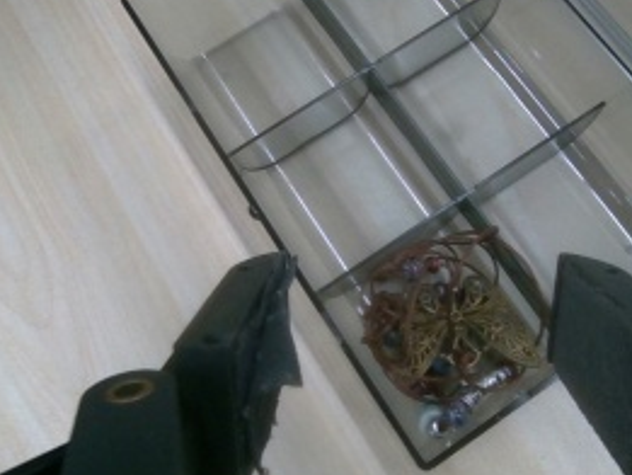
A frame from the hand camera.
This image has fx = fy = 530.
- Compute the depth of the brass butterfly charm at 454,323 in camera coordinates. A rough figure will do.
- Estimated at 17 cm.
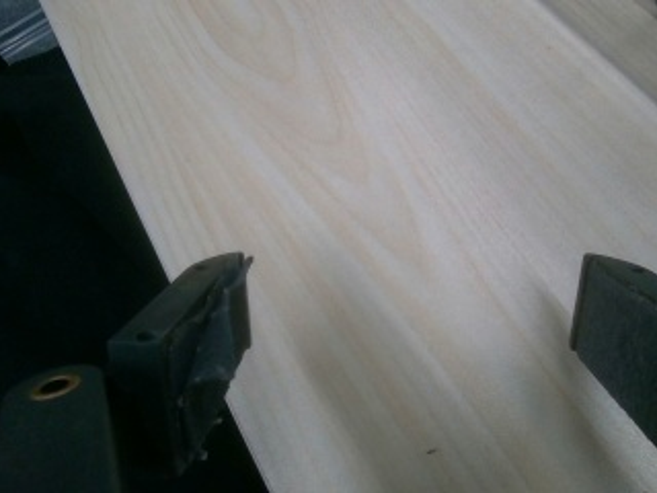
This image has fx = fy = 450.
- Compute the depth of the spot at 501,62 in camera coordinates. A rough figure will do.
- Estimated at 13 cm.
